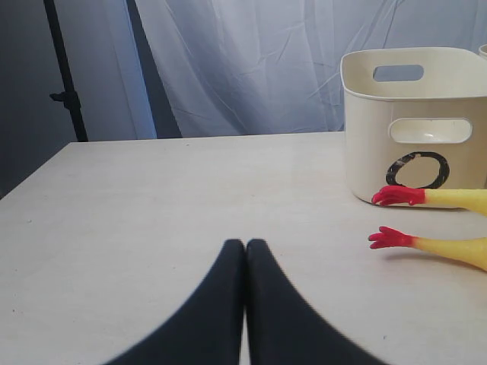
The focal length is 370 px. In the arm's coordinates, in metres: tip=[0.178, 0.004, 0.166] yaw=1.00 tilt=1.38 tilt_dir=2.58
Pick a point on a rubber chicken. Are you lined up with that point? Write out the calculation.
Rubber chicken: pixel (470, 251)
Going straight down, the gripper lands: below the image
Gap right in the image ≈ 0.198 m
Gap up in the image ≈ 0.171 m
Image right, in the arm's axes = (cos(yaw), sin(yaw)) = (cos(1.00), sin(1.00)) = (0.540, 0.841)
Image up, in the arm's axes = (-sin(yaw), cos(yaw)) = (-0.841, 0.540)
Move = gap right × image right + gap up × image up = 0.198 × (0.540, 0.841) + 0.171 × (-0.841, 0.540) = (-0.037, 0.259) m
Target = tip + move = (0.178, 0.004) + (-0.037, 0.259) = (0.141, 0.263) m
Length of the move = √((-0.037)² + 0.259²) = 0.262 m
Lined up (within 0.02 m)? 0.262 ≥ 0.02, so no
